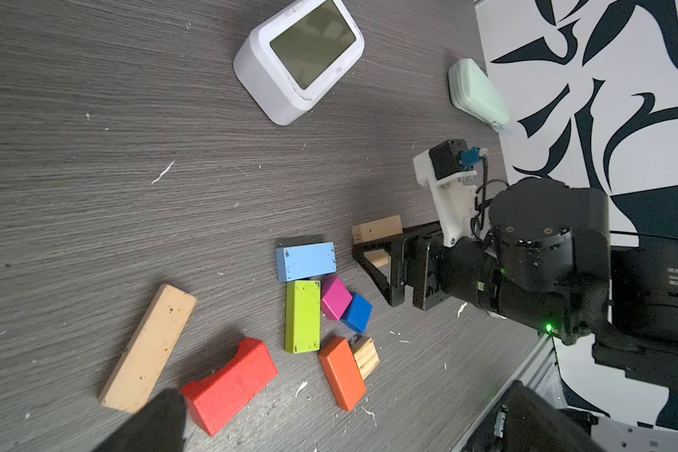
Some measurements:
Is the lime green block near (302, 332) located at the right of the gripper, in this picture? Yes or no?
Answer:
no
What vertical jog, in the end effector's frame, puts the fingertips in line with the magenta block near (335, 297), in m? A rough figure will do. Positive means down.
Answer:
+0.13
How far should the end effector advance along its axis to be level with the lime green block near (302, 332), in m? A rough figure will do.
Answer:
0.17
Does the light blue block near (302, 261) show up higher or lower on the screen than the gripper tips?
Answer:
higher
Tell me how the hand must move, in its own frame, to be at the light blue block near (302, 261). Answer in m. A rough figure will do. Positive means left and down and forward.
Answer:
+0.03, +0.09, +0.20
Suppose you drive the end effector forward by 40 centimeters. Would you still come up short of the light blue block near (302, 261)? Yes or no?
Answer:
no
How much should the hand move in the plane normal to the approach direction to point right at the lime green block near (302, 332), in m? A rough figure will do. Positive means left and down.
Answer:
+0.03, +0.13
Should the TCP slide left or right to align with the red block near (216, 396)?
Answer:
left
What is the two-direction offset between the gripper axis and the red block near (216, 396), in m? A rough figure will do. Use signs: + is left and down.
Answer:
+0.08, +0.12
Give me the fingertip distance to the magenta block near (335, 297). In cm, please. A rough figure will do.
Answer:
24
